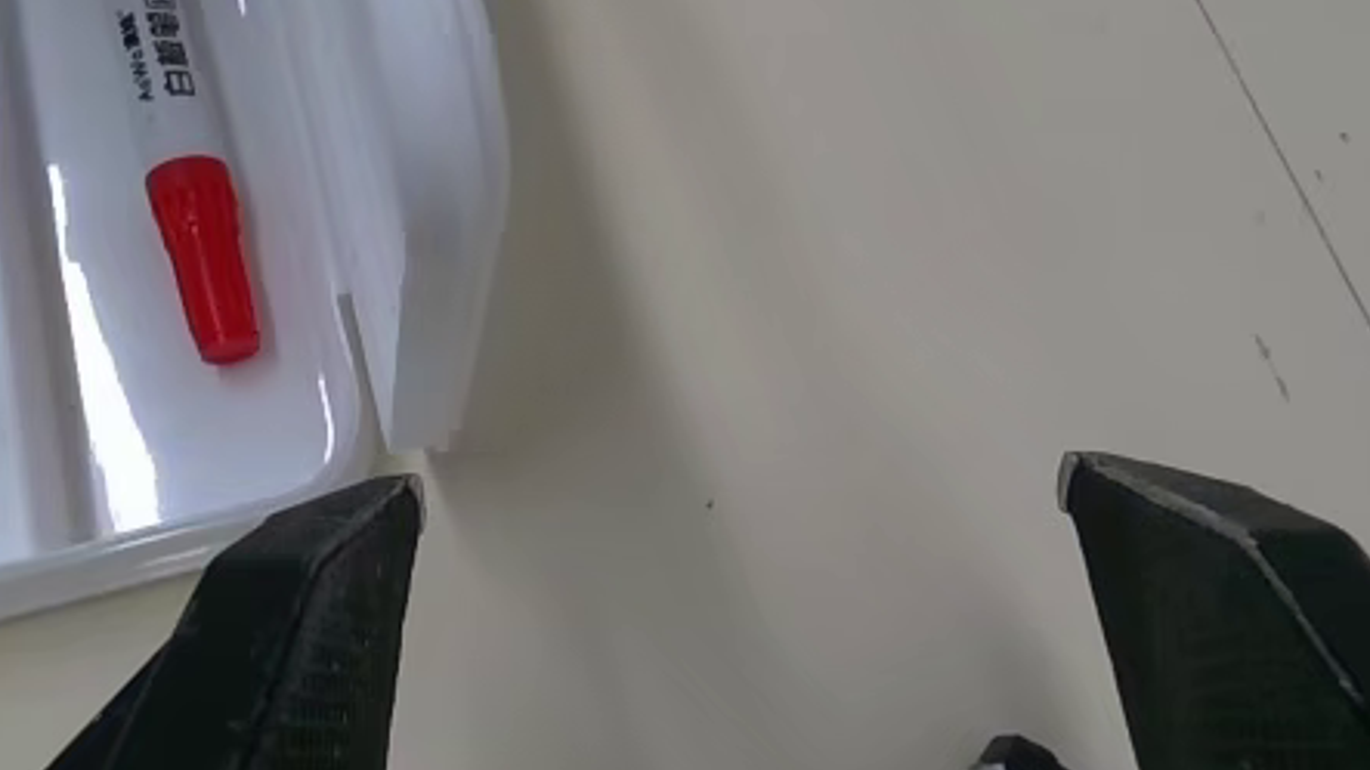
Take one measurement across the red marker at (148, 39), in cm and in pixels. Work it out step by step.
True size: about 1.2 cm
Endpoints: (115, 48), (190, 29)
Apparent size = sqrt((190 - 115)^2 + (48 - 29)^2) = 77 px
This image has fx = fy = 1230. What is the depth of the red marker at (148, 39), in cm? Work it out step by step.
Depth = focal length * true size / apparent size = 1230 * 1.2 / 77 = 19.2 cm
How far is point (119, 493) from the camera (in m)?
0.185
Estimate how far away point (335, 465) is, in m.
0.188
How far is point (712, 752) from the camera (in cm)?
18.6
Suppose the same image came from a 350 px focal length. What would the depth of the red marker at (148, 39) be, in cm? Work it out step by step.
Depth = focal length * true size / apparent size = 350 * 1.2 / 77 = 5.5 cm
